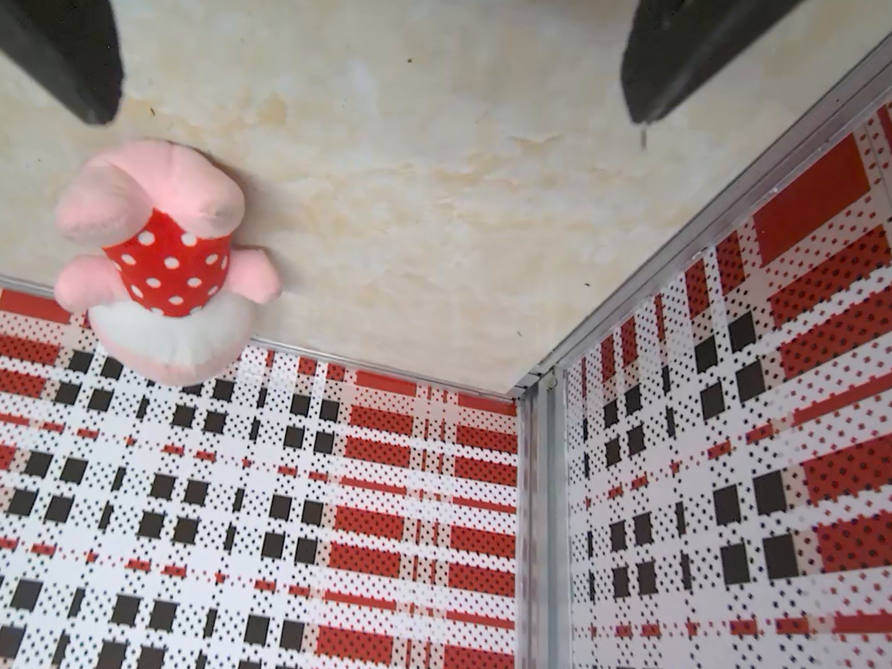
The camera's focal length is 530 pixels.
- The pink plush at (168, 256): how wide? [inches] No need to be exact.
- Just about 6 inches.
